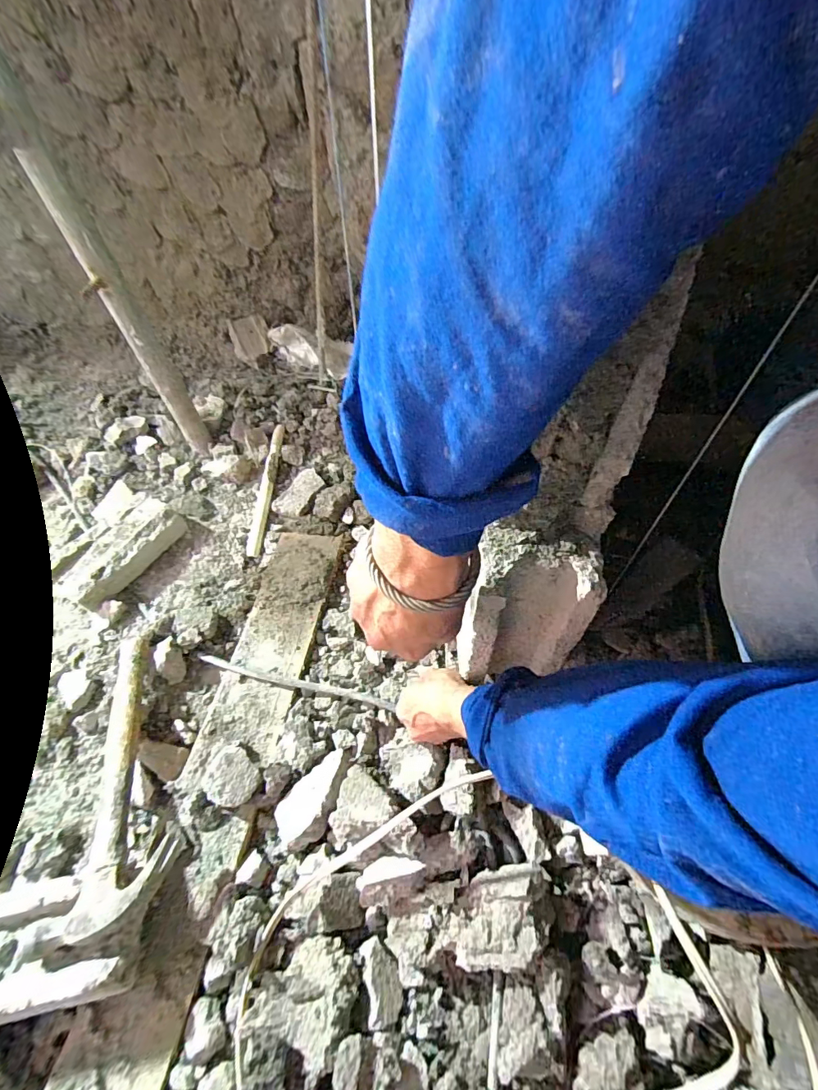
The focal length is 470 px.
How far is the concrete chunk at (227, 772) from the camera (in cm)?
51.7
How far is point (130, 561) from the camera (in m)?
0.698
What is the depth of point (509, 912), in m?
0.398
